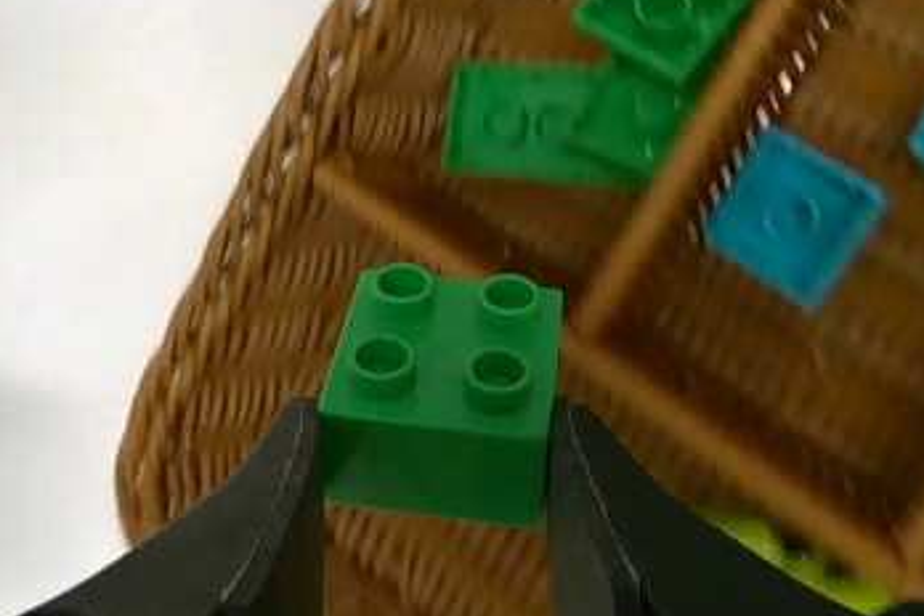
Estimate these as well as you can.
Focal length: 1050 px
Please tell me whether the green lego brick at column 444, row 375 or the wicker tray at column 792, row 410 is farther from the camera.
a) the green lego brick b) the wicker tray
b
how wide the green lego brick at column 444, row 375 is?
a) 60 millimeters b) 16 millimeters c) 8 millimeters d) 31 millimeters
d
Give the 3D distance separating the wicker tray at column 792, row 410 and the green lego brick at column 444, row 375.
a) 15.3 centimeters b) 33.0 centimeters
a
